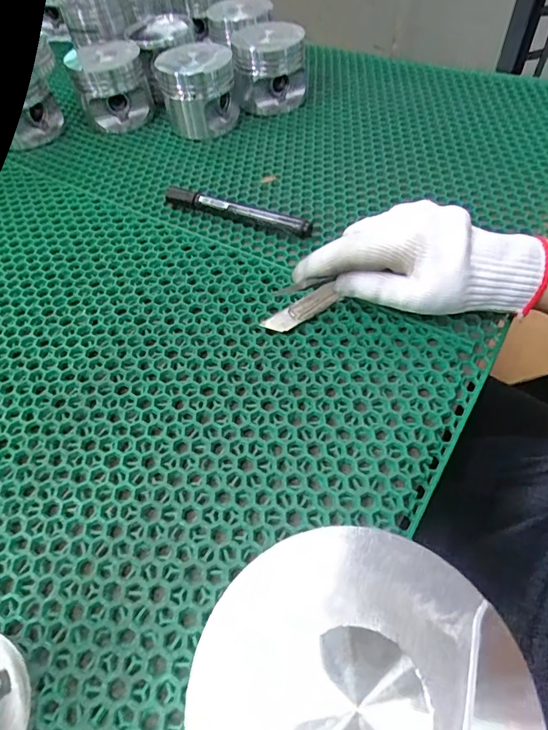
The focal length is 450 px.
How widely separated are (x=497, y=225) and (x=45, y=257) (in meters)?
0.391

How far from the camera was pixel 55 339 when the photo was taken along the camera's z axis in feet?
1.100

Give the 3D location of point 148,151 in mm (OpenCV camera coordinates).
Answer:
(-135, -229, 477)

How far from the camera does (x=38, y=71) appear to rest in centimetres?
45.8

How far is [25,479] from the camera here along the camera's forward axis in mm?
275

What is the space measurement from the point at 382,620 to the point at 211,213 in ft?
1.201

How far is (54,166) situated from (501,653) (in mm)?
545

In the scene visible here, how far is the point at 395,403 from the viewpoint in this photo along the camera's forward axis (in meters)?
0.288

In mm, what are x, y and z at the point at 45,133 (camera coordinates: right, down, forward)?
(-253, -257, 493)

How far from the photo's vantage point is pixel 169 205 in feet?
1.386

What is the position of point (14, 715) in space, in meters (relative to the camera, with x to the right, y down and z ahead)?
(-0.117, 0.158, 0.200)

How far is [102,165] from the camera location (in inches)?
18.43

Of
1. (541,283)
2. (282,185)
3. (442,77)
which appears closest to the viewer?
(541,283)

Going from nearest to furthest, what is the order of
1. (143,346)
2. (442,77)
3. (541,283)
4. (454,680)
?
(454,680) → (541,283) → (143,346) → (442,77)

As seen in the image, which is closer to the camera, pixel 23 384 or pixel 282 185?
pixel 23 384

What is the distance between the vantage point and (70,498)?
0.872 ft

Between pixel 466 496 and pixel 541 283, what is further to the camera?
pixel 466 496

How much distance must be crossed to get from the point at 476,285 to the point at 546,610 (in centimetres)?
20.5

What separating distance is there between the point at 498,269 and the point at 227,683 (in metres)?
0.271

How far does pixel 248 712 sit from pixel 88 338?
0.931 feet

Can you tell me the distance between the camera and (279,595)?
118 mm

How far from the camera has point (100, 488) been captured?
0.269 m
